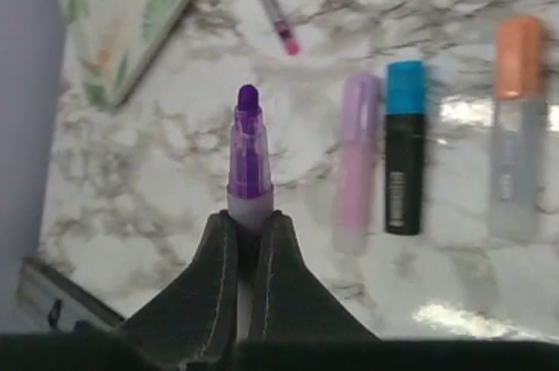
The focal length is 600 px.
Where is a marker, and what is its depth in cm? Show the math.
Location: (518, 93)
Opposite edges: (511, 239), (524, 16)
Apparent size = sqrt((524 - 511)**2 + (239 - 16)**2) = 223 px
True size ~ 11.8 cm
Depth = focal length * true size / apparent size = 600 * 11.8 / 223 = 31.7 cm
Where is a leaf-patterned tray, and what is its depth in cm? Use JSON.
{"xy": [119, 17], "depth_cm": 66.0}
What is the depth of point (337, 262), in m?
0.408
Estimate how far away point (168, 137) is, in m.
0.577
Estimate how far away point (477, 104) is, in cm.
34.2
